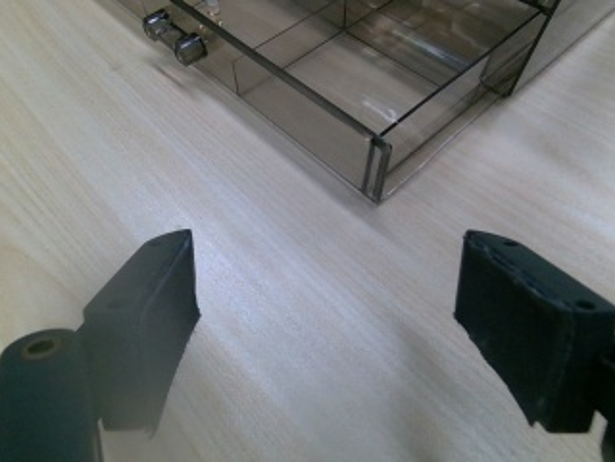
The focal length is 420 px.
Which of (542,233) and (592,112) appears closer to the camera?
(542,233)

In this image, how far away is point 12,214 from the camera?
139 millimetres

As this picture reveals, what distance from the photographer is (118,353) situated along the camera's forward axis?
63 millimetres

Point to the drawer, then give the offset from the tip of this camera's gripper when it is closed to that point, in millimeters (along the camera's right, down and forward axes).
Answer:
(364, 79), offset (21, -75, 71)

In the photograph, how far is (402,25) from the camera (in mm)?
206

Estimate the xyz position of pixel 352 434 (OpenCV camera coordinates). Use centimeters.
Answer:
(1.1, 5.2, 10.7)

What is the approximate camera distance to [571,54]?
0.646 ft

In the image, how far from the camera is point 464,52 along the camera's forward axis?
194 mm

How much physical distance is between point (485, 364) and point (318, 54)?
147mm

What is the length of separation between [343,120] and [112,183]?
8.6 centimetres

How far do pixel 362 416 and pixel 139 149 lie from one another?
123mm

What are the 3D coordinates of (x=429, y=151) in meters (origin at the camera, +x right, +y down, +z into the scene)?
(0.046, -0.030, 0.161)

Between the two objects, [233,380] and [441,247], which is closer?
[233,380]

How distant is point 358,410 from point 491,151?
0.110m

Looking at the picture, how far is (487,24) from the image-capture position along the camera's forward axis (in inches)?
6.80

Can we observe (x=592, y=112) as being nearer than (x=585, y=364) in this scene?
No

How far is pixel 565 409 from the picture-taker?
0.072 m

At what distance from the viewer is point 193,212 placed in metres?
0.143
